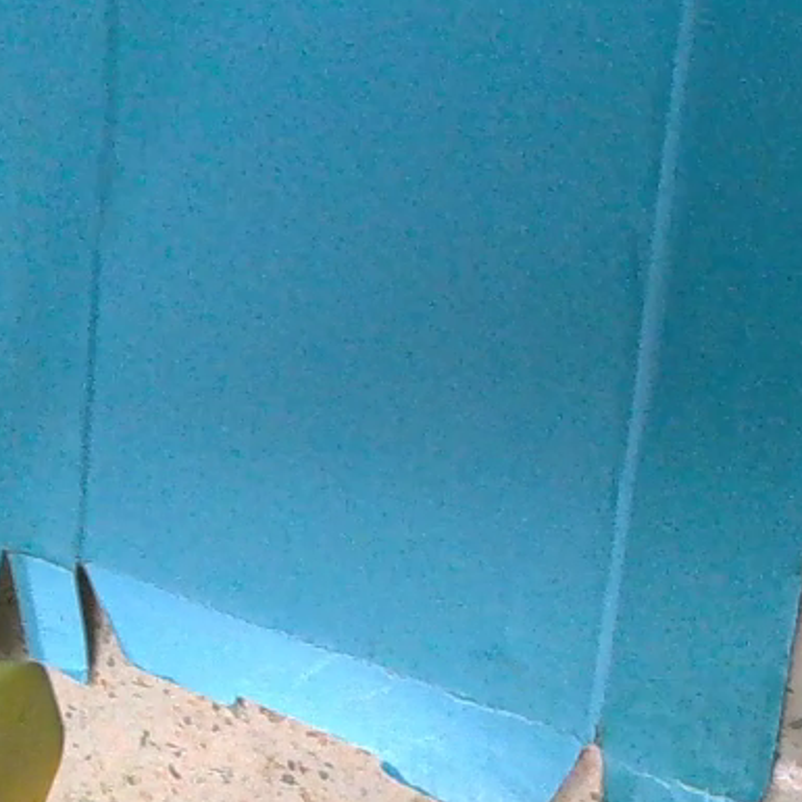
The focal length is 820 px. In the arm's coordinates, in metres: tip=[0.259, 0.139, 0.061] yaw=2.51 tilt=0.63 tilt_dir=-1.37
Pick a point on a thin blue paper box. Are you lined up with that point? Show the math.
Thin blue paper box: at (346, 271)
Where the gripper would land if lowered straight down: (608, 587)
Offset right in the image: about -0.052 m
Offset up in the image: about 0.057 m
Image right, in the arm's axes = (cos(yaw), sin(yaw)) = (cos(2.51), sin(2.51)) = (-0.807, 0.590)
Image up, in the arm's axes = (-sin(yaw), cos(yaw)) = (-0.590, -0.807)
Move = offset right * image right + offset up * image up = -0.052 * (-0.807, 0.590) + 0.057 * (-0.590, -0.807) = (0.008, -0.077) m
Goal = tip + move = (0.259, 0.139) + (0.008, -0.077) = (0.267, 0.062) m
Length of the move = sqrt(0.008^2 + (-0.077)^2) = 0.077 m
Lined up (within 0.02 m)? 0.077 >= 0.02, so no
